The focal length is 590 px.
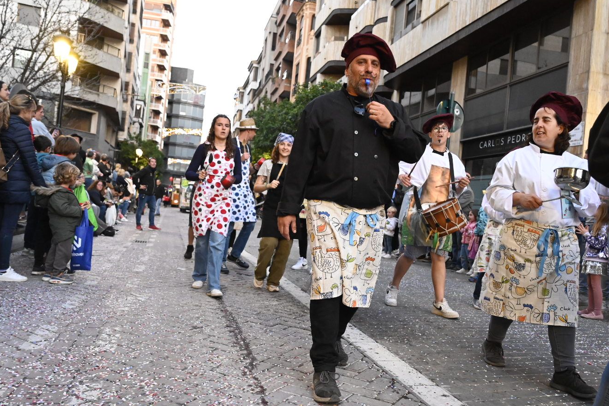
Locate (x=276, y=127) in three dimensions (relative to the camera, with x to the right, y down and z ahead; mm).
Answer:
(-1705, -4603, 35807)

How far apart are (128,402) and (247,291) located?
3.86 m

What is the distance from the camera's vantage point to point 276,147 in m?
7.80

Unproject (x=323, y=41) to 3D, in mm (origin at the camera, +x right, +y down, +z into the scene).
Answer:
(1270, -10708, 38867)

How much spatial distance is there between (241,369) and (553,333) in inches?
82.0

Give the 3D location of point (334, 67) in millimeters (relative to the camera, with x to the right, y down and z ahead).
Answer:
(1869, -8355, 36191)

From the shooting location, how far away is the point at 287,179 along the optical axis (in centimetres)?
358

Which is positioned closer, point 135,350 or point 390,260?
point 135,350

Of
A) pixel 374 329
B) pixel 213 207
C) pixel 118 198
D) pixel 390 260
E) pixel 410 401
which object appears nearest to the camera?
pixel 410 401

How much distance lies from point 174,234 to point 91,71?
32851mm

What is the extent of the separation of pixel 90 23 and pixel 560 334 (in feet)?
110

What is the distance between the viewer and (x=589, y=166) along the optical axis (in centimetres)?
253

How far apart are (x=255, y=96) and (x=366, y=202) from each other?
76347 millimetres

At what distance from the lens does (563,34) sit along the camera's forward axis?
14.3 metres

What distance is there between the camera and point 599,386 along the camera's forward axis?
267cm

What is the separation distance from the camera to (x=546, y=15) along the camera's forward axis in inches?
591

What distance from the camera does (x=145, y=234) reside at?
1483cm

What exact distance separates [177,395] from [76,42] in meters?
20.6

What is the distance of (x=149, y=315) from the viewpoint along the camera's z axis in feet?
17.1

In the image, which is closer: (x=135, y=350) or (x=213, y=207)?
(x=135, y=350)

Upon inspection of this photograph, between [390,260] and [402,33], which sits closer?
[390,260]

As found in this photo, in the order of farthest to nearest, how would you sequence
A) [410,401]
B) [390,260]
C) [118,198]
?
[118,198]
[390,260]
[410,401]

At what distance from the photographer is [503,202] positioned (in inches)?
157
